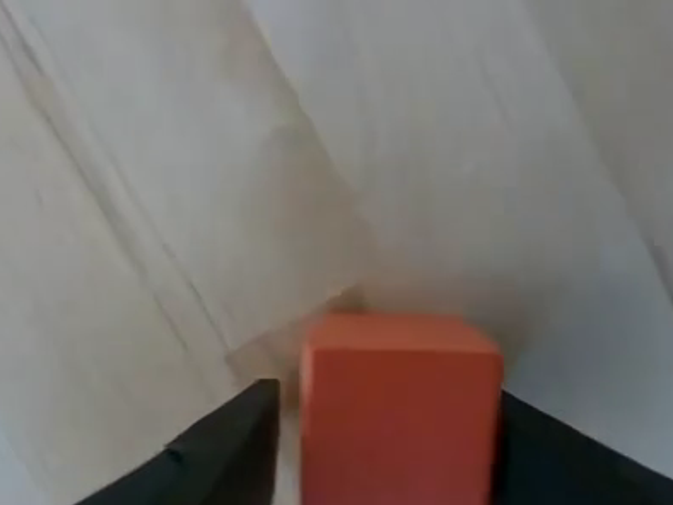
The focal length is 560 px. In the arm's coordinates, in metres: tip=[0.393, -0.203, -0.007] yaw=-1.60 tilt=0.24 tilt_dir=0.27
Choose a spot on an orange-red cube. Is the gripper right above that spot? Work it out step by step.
Orange-red cube: at (397, 446)
Spot straight below the gripper: (380, 408)
Gap right in the picture: about 0.002 m
Gap up in the picture: about 0.002 m
Picture right, in the arm's axes = (cos(yaw), sin(yaw)) = (cos(-1.60), sin(-1.60)) = (-0.029, -1.000)
Picture up, in the arm's axes = (-sin(yaw), cos(yaw)) = (1.000, -0.029)
Move = gap right * picture right + gap up * picture up = 0.002 * (-0.029, -1.000) + 0.002 * (1.000, -0.029) = (0.002, -0.002) m
New position = tip + move = (0.393, -0.203) + (0.002, -0.002) = (0.395, -0.205) m
Length of the move = sqrt(0.002^2 + (-0.002)^2) = 0.003 m
Lined up (within 0.02 m)? 0.003 < 0.02, so yes
